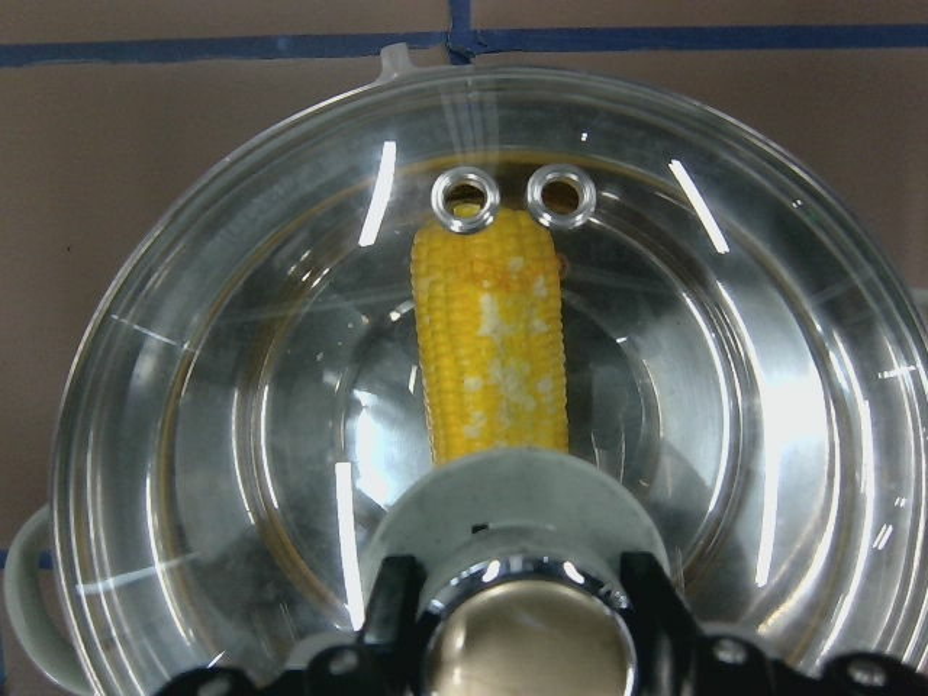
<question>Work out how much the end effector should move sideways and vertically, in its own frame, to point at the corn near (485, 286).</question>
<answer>left 0.6 centimeters and up 7.1 centimeters</answer>
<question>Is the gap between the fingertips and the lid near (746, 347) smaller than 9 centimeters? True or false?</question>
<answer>false</answer>
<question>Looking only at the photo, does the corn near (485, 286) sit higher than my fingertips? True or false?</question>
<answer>true</answer>
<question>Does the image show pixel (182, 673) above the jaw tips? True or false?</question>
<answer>false</answer>
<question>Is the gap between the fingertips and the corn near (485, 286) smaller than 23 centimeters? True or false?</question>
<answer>true</answer>
